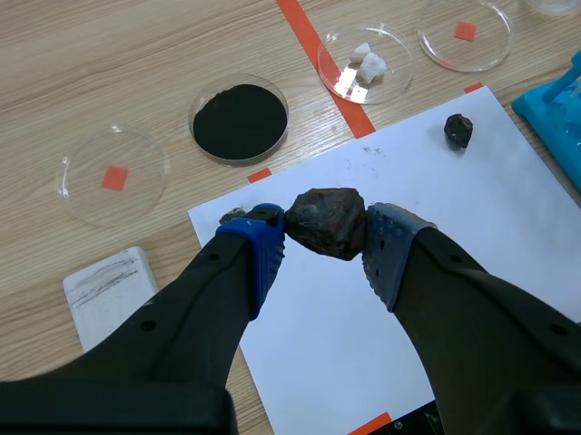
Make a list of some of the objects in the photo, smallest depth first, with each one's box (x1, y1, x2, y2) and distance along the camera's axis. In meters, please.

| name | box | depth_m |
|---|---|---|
| white paper sheet | [189, 88, 581, 435] | 0.259 |
| small black rock | [444, 114, 473, 149] | 0.300 |
| petri dish | [57, 125, 169, 227] | 0.306 |
| blue plastic stand | [512, 51, 581, 189] | 0.307 |
| black powder | [192, 84, 287, 160] | 0.317 |
| white mineral chunk | [357, 53, 381, 84] | 0.324 |
| white mineral chunk | [350, 43, 371, 63] | 0.331 |
| petri dish | [318, 23, 414, 104] | 0.339 |
| petri dish | [418, 0, 514, 72] | 0.358 |

